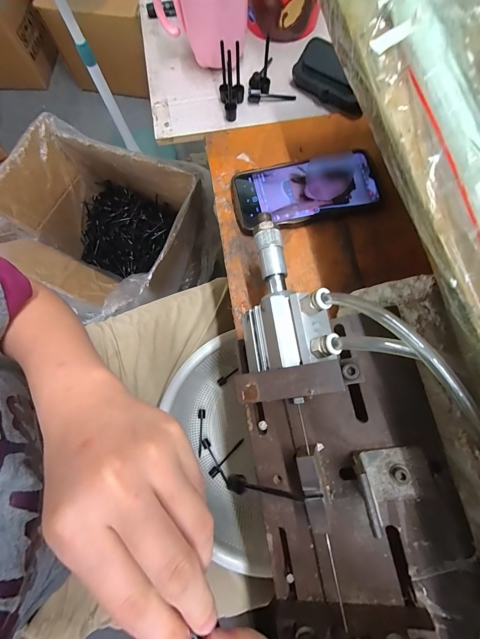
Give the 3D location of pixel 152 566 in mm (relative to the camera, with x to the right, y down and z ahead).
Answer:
(-35, 97, 108)

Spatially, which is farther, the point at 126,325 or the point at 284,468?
the point at 126,325

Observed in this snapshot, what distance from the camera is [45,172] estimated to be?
745 mm

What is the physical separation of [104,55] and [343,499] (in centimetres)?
165.0

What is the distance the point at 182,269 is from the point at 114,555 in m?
0.651

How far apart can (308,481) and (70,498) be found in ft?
0.496

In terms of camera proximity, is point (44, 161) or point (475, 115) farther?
point (44, 161)

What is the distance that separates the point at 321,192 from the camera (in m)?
0.301

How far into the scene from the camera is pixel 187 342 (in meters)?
0.452

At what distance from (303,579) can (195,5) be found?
1.915ft

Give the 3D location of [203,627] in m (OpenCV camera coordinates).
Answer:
(-0.017, 0.145, 0.128)

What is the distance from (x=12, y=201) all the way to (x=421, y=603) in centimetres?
102.6

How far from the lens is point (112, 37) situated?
1016 millimetres

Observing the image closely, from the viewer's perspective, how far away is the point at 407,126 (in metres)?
0.164

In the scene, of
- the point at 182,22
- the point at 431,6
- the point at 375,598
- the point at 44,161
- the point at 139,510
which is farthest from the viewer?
the point at 44,161

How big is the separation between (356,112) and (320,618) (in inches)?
19.81

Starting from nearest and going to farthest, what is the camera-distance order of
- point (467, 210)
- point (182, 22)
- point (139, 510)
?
point (139, 510) → point (467, 210) → point (182, 22)

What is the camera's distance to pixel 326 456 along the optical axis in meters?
0.221

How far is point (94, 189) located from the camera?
2.983 feet

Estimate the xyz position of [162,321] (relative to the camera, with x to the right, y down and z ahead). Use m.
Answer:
(-0.128, 0.003, 0.440)

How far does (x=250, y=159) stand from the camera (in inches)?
12.95

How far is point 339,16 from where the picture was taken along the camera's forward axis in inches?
7.73

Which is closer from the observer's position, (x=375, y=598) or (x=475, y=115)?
(x=475, y=115)
